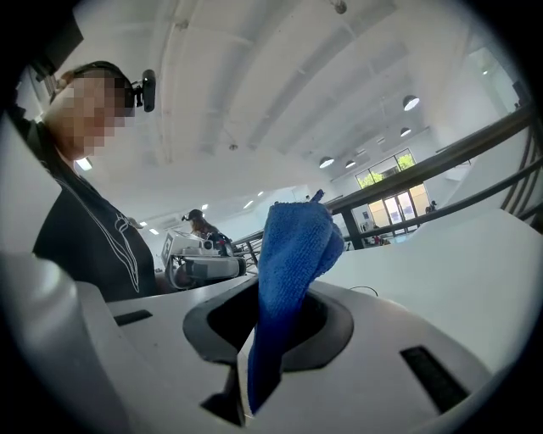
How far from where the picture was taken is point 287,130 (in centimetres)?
386.6

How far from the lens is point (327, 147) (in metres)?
5.066

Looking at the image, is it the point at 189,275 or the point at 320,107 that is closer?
the point at 189,275

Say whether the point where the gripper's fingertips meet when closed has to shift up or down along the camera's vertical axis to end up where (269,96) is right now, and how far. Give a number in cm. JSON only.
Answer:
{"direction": "up", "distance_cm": 300.1}

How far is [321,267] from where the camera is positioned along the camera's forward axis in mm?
82

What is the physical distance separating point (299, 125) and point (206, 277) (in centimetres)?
490.1

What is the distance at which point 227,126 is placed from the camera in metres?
2.855

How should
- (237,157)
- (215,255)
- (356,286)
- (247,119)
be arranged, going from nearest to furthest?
1. (215,255)
2. (356,286)
3. (247,119)
4. (237,157)

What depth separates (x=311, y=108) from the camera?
3164 millimetres

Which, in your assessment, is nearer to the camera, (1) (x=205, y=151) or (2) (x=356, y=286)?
(2) (x=356, y=286)

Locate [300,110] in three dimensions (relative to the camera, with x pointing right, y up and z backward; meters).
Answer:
(0.883, 3.162, -3.210)

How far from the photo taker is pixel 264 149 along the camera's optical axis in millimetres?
4448

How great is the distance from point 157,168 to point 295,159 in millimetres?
5066

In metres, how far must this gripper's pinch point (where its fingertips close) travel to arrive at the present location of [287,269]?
0.041

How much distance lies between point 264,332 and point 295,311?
0.030 m

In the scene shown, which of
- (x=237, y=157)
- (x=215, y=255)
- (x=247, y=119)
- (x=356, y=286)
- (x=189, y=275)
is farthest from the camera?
(x=237, y=157)

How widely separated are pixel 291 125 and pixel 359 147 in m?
3.975

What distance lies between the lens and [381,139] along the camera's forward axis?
4.192 m

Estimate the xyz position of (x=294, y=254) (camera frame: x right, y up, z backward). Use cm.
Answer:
(1.4, -2.5, -7.7)

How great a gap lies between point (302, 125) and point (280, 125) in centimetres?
82.4

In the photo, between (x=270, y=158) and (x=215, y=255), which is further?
(x=270, y=158)

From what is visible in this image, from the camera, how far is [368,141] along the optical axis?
4.629m

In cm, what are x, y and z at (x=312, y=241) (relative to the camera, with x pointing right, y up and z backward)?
(2.6, -1.7, -7.8)

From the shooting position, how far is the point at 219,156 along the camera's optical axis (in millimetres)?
3538

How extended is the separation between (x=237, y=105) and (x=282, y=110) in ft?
4.406

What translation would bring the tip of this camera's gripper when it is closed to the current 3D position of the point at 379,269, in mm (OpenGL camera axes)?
(359, -129, -218)

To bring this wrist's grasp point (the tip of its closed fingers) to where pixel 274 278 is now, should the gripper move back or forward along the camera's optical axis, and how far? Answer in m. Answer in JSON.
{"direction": "back", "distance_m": 0.032}
